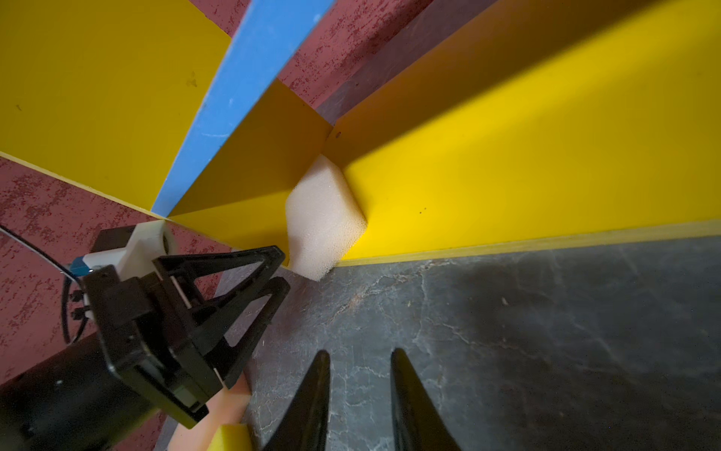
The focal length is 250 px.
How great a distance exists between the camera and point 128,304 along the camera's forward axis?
5.02 inches

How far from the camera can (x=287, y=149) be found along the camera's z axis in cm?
29.6

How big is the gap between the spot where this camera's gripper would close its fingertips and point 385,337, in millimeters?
80

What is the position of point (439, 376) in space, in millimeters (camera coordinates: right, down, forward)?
(45, 78, 134)

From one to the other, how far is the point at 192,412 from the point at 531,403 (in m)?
0.187

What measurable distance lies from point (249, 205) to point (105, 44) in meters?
0.153

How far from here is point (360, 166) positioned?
0.837 feet

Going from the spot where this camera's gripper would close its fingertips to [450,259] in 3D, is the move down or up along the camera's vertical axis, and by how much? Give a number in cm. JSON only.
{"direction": "up", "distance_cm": 2.7}

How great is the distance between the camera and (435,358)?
5.48 inches

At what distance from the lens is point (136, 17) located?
0.209m

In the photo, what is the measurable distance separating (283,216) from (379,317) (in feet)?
0.513

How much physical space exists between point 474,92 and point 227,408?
331 millimetres

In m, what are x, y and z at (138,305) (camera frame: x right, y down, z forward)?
(-0.110, 0.041, 0.128)

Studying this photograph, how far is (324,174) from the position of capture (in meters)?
0.260

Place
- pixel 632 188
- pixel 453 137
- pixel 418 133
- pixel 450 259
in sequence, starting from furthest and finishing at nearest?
pixel 418 133, pixel 453 137, pixel 450 259, pixel 632 188

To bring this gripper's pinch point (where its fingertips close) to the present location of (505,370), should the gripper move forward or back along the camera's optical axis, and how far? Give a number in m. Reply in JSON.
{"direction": "forward", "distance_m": 0.020}

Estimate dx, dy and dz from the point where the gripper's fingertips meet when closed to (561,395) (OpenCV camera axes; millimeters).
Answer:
(82, 14, 5)

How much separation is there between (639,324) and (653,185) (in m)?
0.049

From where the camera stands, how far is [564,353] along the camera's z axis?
0.103m

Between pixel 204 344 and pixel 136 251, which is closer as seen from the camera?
pixel 204 344

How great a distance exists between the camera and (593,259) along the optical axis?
108 millimetres

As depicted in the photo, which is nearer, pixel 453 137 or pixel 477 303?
pixel 477 303

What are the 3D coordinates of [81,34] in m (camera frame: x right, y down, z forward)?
(-0.199, -0.126, 0.183)

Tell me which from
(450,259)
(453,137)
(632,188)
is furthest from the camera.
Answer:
(453,137)

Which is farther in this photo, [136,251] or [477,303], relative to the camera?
[136,251]

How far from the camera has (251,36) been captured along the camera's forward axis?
68 mm
